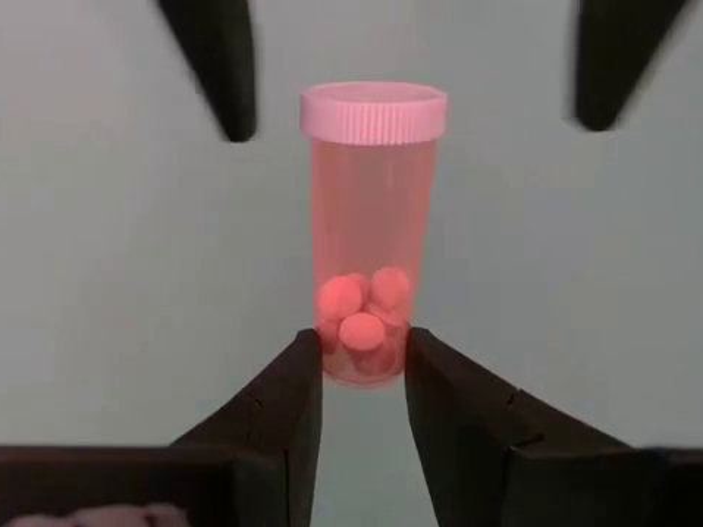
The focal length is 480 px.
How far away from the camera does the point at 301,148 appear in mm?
218

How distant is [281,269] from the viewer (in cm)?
19.2

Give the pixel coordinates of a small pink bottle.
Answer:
(373,220)

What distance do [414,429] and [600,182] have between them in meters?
0.155

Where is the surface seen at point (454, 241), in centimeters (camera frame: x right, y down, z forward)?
(4.1, -0.9, 19.4)

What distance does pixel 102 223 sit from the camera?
0.206 m

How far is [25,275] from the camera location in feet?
0.643

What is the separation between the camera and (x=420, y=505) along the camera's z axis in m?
0.153

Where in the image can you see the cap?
(373,109)

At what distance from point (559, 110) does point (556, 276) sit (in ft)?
0.276

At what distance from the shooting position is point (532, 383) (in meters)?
0.168

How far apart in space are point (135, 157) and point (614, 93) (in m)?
0.205

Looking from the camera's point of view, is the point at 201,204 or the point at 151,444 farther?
the point at 201,204

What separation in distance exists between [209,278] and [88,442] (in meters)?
0.075

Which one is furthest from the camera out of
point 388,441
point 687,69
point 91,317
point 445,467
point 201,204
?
point 687,69

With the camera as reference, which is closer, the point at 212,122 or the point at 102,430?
the point at 102,430

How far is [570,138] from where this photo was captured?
8.43 inches

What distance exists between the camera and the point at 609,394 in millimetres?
166

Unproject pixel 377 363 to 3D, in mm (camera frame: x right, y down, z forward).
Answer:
(5, 20, 96)
